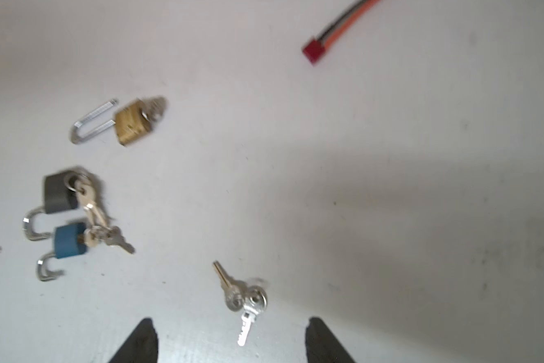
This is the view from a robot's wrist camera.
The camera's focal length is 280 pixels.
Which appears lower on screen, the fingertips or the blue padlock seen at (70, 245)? In the picture, the fingertips appear lower than the blue padlock seen at (70, 245).
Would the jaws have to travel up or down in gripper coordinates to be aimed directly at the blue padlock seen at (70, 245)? In the gripper's own frame, the vertical direction toward the blue padlock seen at (70, 245) is down.
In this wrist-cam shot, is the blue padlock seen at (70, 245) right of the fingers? no
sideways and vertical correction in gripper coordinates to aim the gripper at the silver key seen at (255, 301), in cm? To center the silver key seen at (255, 301) on the tool axis, the gripper moves 1.7 centimeters to the right and 5.5 centimeters down.
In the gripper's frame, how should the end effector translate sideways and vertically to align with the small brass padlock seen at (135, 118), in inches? You'd move 2.9 inches to the left and 1.0 inches up.
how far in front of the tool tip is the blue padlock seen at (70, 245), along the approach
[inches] 4.4 inches in the pointing direction.
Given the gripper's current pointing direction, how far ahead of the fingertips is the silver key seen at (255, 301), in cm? Around 5.9 centimeters to go.
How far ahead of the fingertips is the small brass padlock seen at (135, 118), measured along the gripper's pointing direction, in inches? Roughly 6.2 inches.
